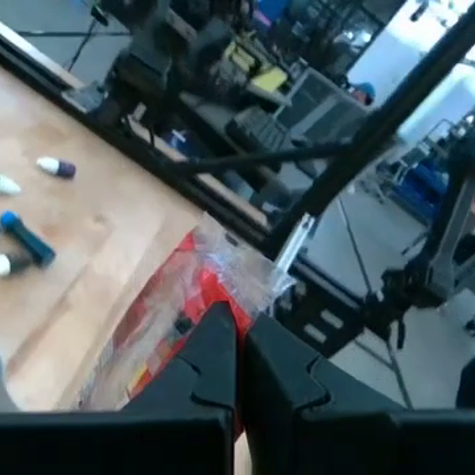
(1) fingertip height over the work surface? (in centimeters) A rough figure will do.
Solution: around 23 cm
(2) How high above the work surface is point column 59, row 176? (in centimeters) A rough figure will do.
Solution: around 0 cm
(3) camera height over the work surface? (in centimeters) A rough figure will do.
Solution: around 29 cm
